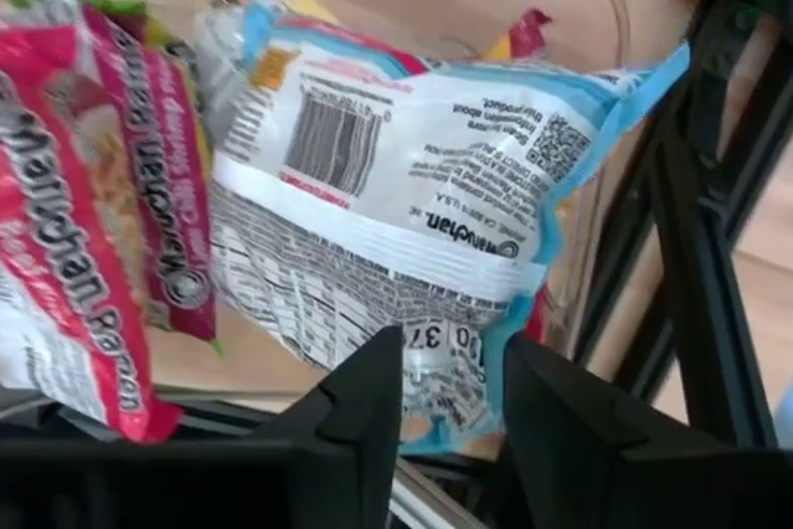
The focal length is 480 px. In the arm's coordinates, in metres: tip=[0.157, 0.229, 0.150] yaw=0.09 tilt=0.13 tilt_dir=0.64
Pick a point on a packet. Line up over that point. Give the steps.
Packet: at (41, 250)
Going straight down, the gripper lands at: (447, 332)
Error right in the picture ≈ -0.103 m
Error up in the picture ≈ 0.017 m
Picture right, in the arm's axes = (cos(yaw), sin(yaw)) = (cos(0.09), sin(0.09)) = (0.996, 0.090)
Picture up, in the arm's axes = (-sin(yaw), cos(yaw)) = (-0.090, 0.996)
Move = error right × picture right + error up × picture up = -0.103 × (0.996, 0.090) + 0.017 × (-0.090, 0.996) = (-0.104, 0.008) m
Goal = tip + move = (0.157, 0.229) + (-0.104, 0.008) = (0.053, 0.237) m
Length of the move = √((-0.104)² + 0.008²) = 0.104 m
Lined up before moving (within 0.02 m)? 0.104 ≥ 0.02, so no
